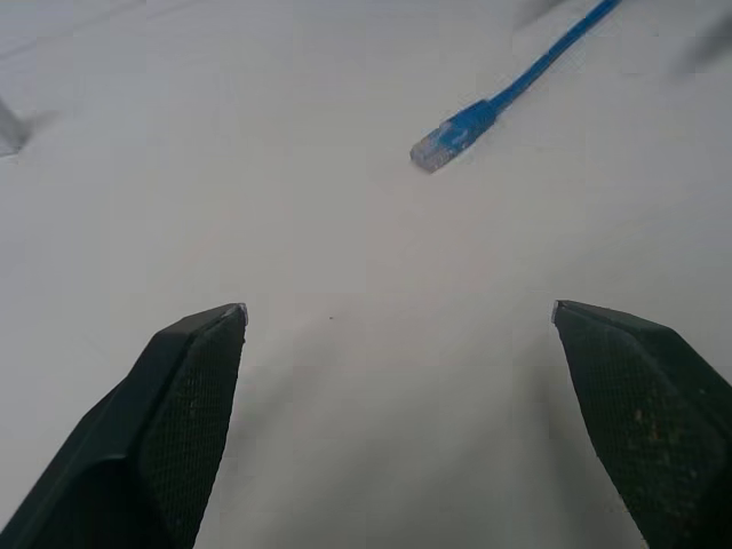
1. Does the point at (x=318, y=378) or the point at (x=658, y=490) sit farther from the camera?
The point at (x=318, y=378) is deeper.
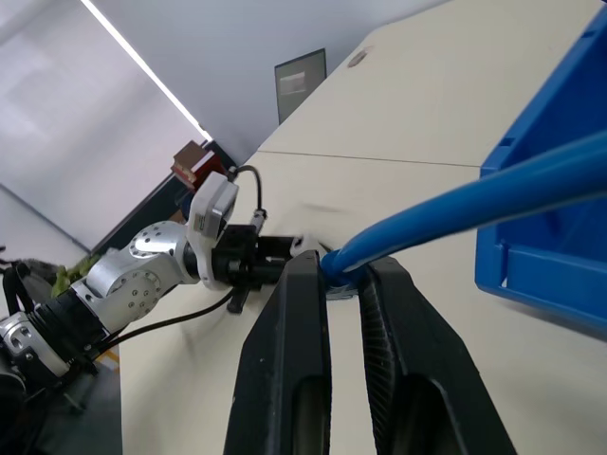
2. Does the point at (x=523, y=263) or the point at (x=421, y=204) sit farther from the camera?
The point at (x=523, y=263) is deeper.
